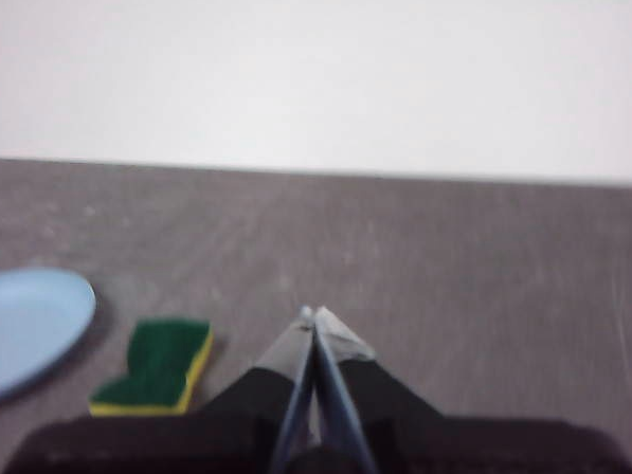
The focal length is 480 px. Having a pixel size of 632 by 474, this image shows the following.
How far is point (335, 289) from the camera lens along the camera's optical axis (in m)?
0.514

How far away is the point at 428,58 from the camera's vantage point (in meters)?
0.703

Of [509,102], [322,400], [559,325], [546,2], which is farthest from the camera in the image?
[509,102]

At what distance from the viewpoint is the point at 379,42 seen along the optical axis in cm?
70.8

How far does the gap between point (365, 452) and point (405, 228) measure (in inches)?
22.26

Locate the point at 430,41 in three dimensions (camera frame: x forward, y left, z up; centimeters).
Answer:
(69.2, -16.6, 28.3)

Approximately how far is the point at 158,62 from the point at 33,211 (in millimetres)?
309

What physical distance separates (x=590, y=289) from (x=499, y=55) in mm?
365

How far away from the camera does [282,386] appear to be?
89 mm

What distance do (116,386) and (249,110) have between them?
1.799 ft

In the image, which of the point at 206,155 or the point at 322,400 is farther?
the point at 206,155

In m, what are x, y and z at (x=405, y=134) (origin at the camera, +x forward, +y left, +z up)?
(0.764, -0.144, 0.164)

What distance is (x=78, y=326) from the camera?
45.5 centimetres

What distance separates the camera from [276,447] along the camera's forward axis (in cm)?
7.5

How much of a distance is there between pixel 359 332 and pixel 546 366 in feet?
0.527

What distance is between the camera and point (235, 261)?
22.58 inches

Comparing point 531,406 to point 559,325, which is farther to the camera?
point 559,325

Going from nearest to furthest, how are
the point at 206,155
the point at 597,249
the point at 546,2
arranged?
the point at 597,249 < the point at 546,2 < the point at 206,155

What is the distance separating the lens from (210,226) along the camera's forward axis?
0.655m

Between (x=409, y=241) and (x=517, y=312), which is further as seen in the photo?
(x=409, y=241)

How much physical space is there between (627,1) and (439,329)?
0.515 m

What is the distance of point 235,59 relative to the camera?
0.767m

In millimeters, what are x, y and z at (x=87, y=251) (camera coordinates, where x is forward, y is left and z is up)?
(610, 291, -18)
